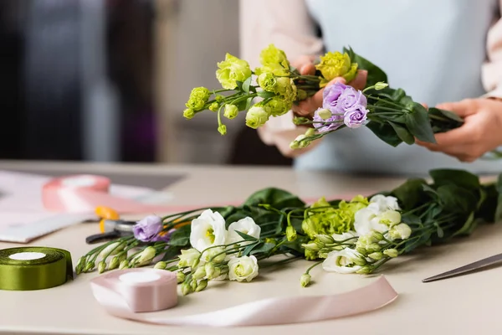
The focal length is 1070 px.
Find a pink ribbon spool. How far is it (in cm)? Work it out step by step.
Location: (140, 288)
Edge pixels: (91, 280), (176, 293)
Apparent size = √((176 - 91)² + (293 - 280)²) = 86 px
Real size ≈ 8.6 cm
Depth = focal length · real size / apparent size = 1070 · 8.6 / 86 = 107.0 cm
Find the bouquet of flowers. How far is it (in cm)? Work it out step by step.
Location: (336, 100)
Edge pixels: (193, 90), (462, 120)
Apparent size = √((462 - 193)² + (120 - 90)²) = 271 px
Real size ≈ 29.6 cm
Depth = focal length · real size / apparent size = 1070 · 29.6 / 271 = 116.9 cm
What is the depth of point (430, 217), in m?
1.29
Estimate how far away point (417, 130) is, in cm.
123.5
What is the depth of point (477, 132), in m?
1.43
